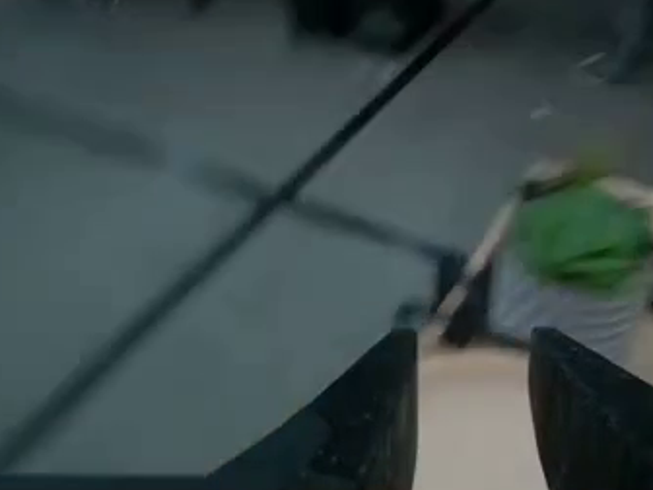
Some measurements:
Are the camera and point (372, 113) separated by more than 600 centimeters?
no

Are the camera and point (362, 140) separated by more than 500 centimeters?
no

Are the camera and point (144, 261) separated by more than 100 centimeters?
yes

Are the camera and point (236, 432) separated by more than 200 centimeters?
no

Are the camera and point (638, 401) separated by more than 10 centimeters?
no

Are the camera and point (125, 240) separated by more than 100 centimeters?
yes

